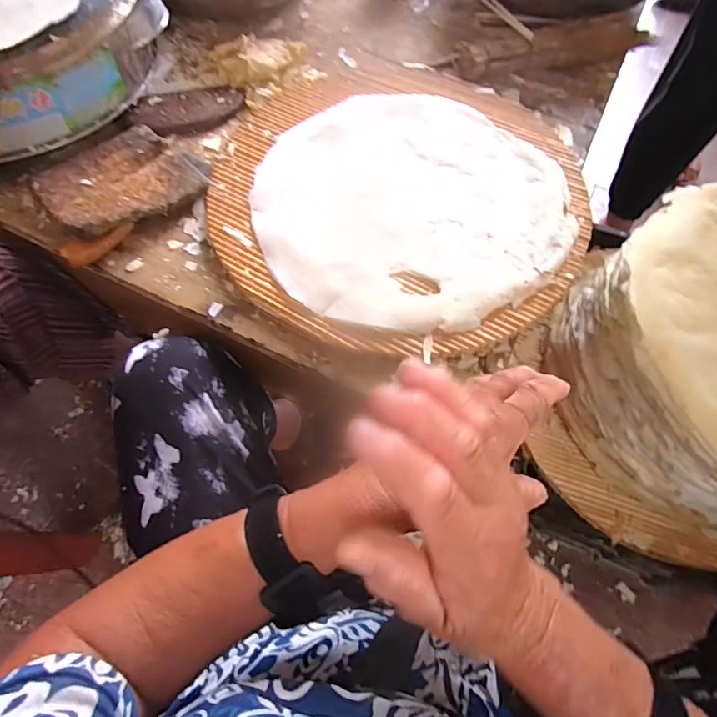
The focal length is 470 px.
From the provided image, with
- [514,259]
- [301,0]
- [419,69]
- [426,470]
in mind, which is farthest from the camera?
[301,0]

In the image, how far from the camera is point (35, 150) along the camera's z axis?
533 mm

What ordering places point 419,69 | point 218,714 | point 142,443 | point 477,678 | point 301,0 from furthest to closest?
point 301,0 → point 419,69 → point 142,443 → point 477,678 → point 218,714

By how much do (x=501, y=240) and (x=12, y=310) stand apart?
53.6cm

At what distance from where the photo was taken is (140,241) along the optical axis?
51.3cm

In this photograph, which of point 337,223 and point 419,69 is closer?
point 337,223

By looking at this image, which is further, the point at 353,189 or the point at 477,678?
the point at 353,189

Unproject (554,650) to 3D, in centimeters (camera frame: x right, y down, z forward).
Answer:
(9.8, 14.4, 24.6)

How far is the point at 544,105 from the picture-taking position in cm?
61.9

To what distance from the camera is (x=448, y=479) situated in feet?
0.65

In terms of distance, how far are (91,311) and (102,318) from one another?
0.03 meters

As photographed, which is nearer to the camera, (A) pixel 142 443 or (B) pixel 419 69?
(A) pixel 142 443

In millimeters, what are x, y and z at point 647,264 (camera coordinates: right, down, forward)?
(285, -94, 463)

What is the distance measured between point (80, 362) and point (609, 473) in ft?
2.32

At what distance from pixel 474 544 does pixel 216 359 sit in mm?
354

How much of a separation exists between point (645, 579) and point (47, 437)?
3.489 feet

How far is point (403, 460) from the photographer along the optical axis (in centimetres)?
19.8

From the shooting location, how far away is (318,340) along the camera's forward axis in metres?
0.45

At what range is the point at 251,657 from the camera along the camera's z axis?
36.8cm

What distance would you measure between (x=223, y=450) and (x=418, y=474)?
11.56 inches

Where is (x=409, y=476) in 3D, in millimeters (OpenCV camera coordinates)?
(21, 47, 196)

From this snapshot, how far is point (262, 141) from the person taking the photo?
561 mm

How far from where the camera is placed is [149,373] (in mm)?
445
